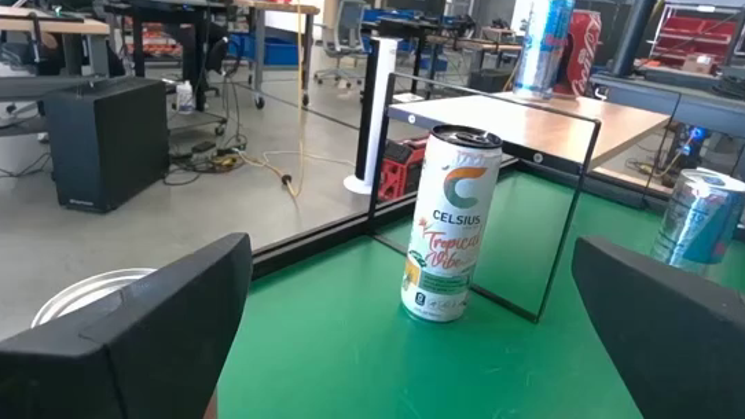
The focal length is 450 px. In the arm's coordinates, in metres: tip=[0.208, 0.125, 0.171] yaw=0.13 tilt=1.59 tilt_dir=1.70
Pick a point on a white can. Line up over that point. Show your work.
White can: at (462, 151)
Spot straight below the gripper: below the image
Gap right in the image ≈ 0.055 m
Gap up in the image ≈ 0.204 m
Image right, in the arm's axes = (cos(yaw), sin(yaw)) = (cos(0.13), sin(0.13)) = (0.992, 0.130)
Image up, in the arm's axes = (-sin(yaw), cos(yaw)) = (-0.130, 0.992)
Move = gap right · image right + gap up · image up = 0.055 · (0.992, 0.130) + 0.204 · (-0.130, 0.992) = (0.028, 0.210) m
Target = tip + move = (0.208, 0.125) + (0.028, 0.210) = (0.236, 0.335) m
Distance to move = √(0.028² + 0.210²) = 0.212 m
Lined up before the move (within 0.02 m)? 0.212 ≥ 0.02, so no
